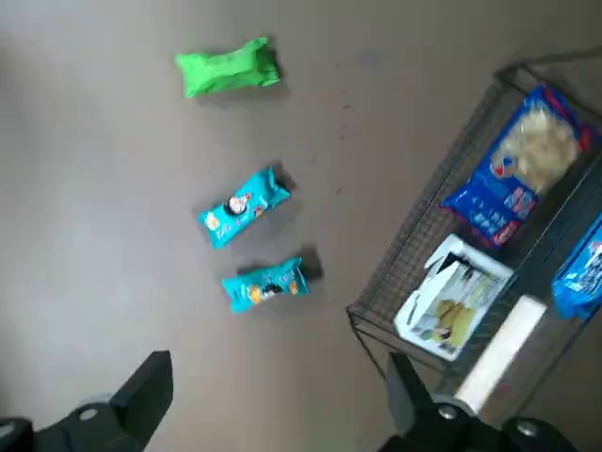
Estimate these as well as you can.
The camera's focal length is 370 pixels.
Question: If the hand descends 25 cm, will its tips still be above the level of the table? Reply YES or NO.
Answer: YES.

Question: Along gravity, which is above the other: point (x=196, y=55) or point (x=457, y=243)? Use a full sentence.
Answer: The one that's higher is point (x=457, y=243).

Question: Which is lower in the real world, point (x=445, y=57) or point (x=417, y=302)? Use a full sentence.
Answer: Of point (x=445, y=57) and point (x=417, y=302), point (x=445, y=57) is lower.

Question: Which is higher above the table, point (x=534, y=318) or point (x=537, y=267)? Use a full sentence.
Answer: Of point (x=534, y=318) and point (x=537, y=267), point (x=534, y=318) is higher.

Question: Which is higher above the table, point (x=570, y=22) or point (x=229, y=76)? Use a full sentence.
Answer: The one that's higher is point (x=229, y=76).

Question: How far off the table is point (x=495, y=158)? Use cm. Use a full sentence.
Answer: Relative to the table, the height of point (x=495, y=158) is 5.0 cm.

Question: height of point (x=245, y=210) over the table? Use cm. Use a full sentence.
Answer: Point (x=245, y=210) is 3.4 cm above the table.

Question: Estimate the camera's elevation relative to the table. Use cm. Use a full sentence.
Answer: The camera is 52.5 cm above the table.

